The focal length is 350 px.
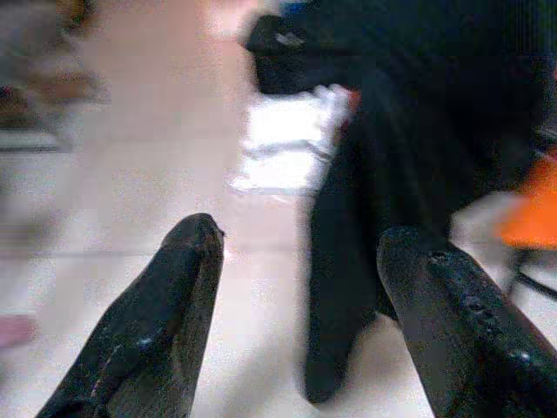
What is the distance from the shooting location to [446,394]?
0.068 metres

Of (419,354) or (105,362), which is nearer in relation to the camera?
(105,362)

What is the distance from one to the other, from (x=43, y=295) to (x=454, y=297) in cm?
105.3

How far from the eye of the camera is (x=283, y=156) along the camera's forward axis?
43.43 inches

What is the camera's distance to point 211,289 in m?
0.083

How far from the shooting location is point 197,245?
0.077 meters

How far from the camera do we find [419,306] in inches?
3.04

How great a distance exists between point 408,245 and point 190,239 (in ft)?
0.170

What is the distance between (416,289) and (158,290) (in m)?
0.055

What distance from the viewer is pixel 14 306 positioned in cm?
87.7

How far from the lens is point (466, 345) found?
2.41 inches

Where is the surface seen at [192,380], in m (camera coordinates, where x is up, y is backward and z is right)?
(-0.035, -0.072, -0.017)

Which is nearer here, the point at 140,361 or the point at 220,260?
the point at 140,361

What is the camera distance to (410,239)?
0.087 metres

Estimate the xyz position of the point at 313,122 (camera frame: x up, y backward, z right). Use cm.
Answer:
(27.0, -112.5, 11.7)

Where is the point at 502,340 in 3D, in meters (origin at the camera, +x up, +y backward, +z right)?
(-0.022, -0.057, 0.037)

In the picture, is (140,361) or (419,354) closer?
(140,361)

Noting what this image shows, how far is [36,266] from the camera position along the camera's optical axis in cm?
93.6

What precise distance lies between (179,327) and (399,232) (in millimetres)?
61

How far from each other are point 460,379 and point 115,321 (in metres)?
0.062
